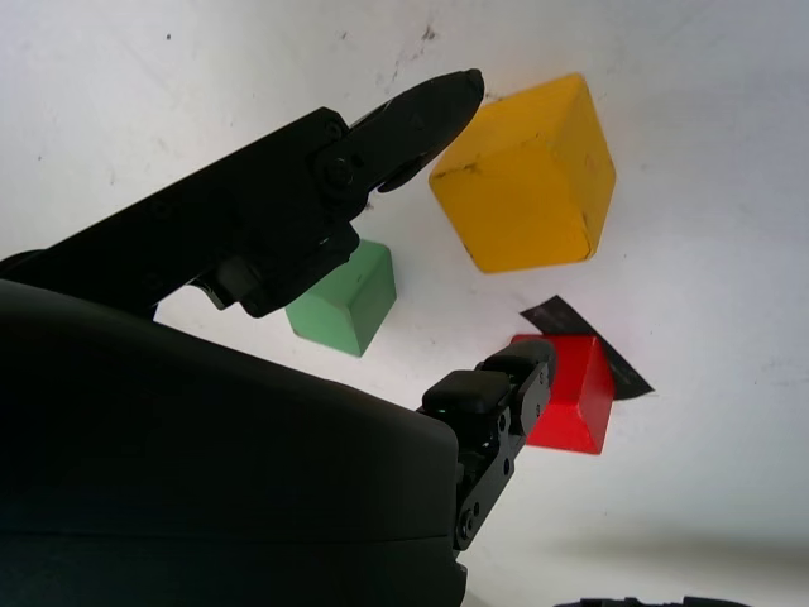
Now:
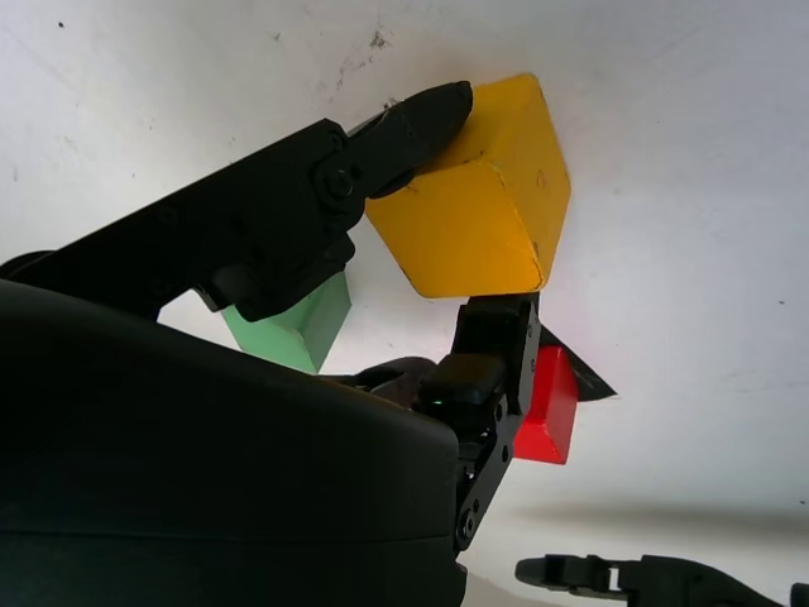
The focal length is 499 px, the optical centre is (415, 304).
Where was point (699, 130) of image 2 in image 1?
[716, 102]
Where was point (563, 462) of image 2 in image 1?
[597, 453]
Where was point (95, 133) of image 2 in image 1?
[184, 133]
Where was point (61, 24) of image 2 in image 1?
[169, 36]
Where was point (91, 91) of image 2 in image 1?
[185, 94]
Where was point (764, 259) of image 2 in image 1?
[790, 233]
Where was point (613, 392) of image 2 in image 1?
[650, 388]
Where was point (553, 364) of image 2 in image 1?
[586, 353]
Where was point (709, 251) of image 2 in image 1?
[735, 226]
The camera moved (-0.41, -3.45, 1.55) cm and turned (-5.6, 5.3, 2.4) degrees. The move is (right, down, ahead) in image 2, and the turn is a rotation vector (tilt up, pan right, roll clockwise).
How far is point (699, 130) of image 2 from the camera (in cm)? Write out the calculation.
Same point in image 1: (716, 102)
Lens distortion: small
With the camera's turn undone = (716, 102) rotated by (5.6, -5.3, -2.4) degrees = (659, 43)
Shift in y = 43 - 130 = -87 px
Pixels from centre = 43 - 304 = -261 px
Depth = (focal length * move down - pixels from centre * move ahead) / shift = (499 * (-3.45) - (-261) * 1.55) / (-87) = (-1721.55 - (-404.55)) / (-87) = -1317 / (-87) = 15.1 cm
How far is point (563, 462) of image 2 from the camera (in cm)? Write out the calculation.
Same point in image 1: (597, 453)
Lens distortion: small
With the camera's turn undone = (597, 453) rotated by (5.6, -5.3, -2.4) degrees = (547, 391)
Shift in y = 391 - 462 = -71 px
Pixels from centre = 391 - 304 = 87 px
Depth = (focal length * move down - pixels from centre * move ahead) / shift = (499 * (-3.45) - 87 * 1.55) / (-71) = (-1721.55 - 134.85) / (-71) = -1856.4 / (-71) = 26.1 cm
